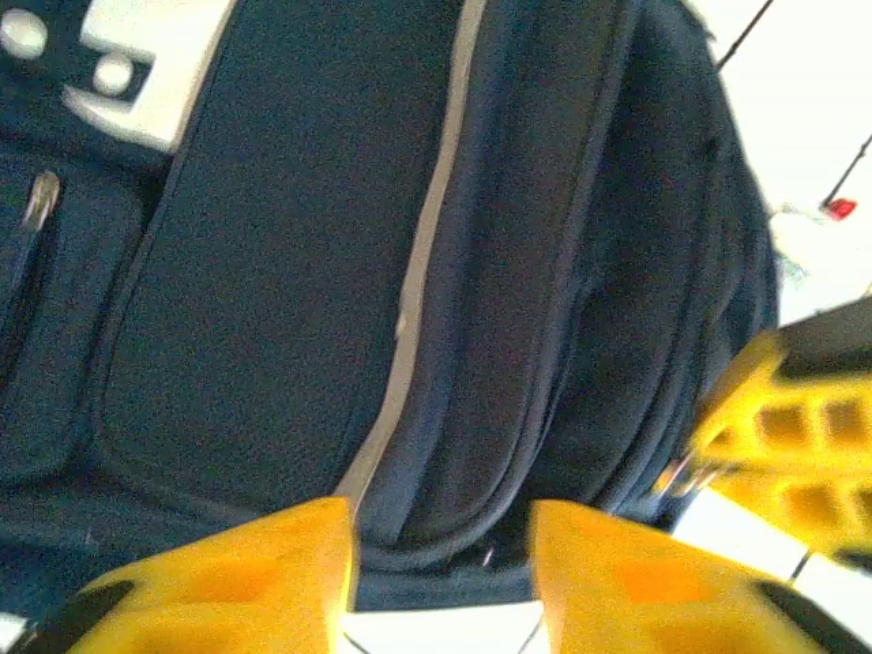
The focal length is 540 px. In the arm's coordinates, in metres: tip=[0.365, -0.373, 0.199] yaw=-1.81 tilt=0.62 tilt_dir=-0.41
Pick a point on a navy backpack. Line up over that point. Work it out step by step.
Navy backpack: at (273, 273)
Going straight down, the gripper lands at: (416, 484)
Gap right in the image ≈ -0.054 m
Gap up in the image ≈ 0.076 m
Image right, in the arm's axes = (cos(yaw), sin(yaw)) = (cos(-1.81), sin(-1.81)) = (-0.237, -0.972)
Image up, in the arm's axes = (-sin(yaw), cos(yaw)) = (0.972, -0.237)
Move = gap right × image right + gap up × image up = -0.054 × (-0.237, -0.972) + 0.076 × (0.972, -0.237) = (0.087, 0.034) m
Goal = tip + move = (0.365, -0.373) + (0.087, 0.034) = (0.452, -0.339) m
Length of the move = √(0.087² + 0.034²) = 0.093 m
Lined up before the move (within 0.02 m)? 0.093 ≥ 0.02, so no
